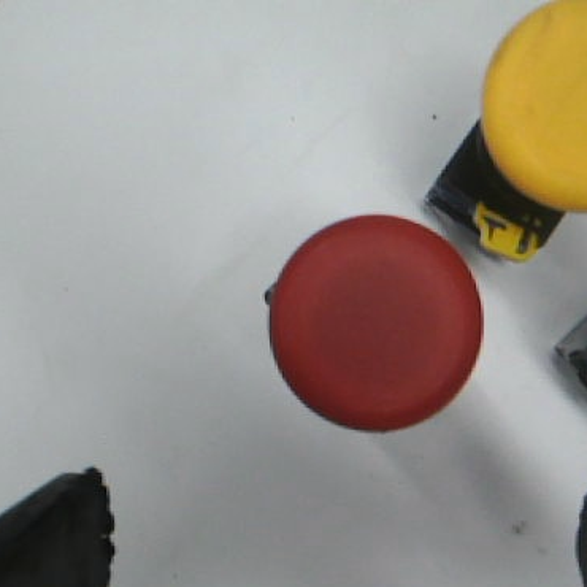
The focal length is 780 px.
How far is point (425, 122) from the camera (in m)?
0.21
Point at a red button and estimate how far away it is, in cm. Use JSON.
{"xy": [373, 302], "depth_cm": 13.6}
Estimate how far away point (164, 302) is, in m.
0.21
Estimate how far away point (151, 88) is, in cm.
20.9
